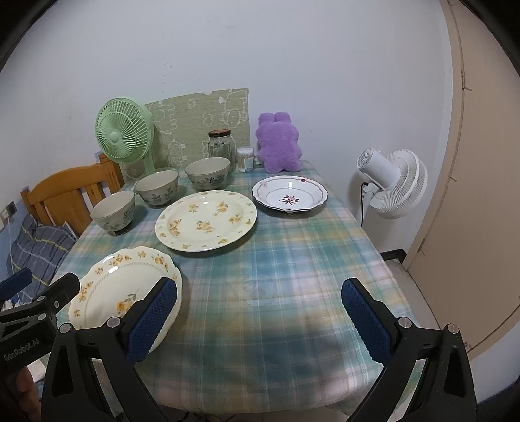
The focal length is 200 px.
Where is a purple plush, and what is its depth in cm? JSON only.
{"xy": [280, 153], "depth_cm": 59.7}
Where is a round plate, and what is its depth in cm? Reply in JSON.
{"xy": [210, 220], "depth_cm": 42.2}
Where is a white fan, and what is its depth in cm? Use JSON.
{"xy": [399, 176], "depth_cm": 57.7}
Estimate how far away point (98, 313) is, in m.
0.219
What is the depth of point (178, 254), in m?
0.346
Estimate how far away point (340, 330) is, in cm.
21.8
